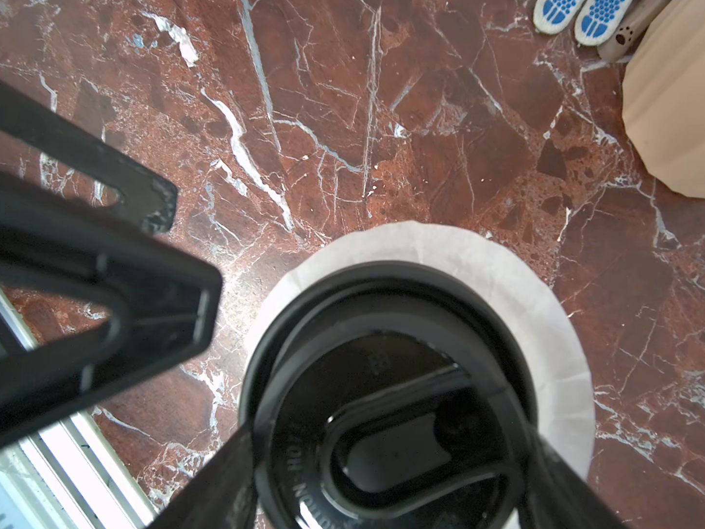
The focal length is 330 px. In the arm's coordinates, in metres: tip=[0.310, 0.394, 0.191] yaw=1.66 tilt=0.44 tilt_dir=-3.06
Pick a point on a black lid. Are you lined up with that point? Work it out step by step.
Black lid: pixel (437, 447)
Going straight down, the gripper lands at: (384, 432)
Offset right in the image ≈ 0.013 m
Offset up in the image ≈ 0.003 m
Image right, in the arm's axes = (cos(yaw), sin(yaw)) = (cos(1.66), sin(1.66)) = (-0.089, 0.996)
Image up, in the arm's axes = (-sin(yaw), cos(yaw)) = (-0.996, -0.089)
Move = offset right · image right + offset up · image up = 0.013 · (-0.089, 0.996) + 0.003 · (-0.996, -0.089) = (-0.004, 0.013) m
Goal = tip + move = (0.310, 0.394) + (-0.004, 0.013) = (0.306, 0.407) m
Length of the move = √((-0.004)² + 0.013²) = 0.014 m
Lined up (within 0.02 m)? 0.014 < 0.02, so yes
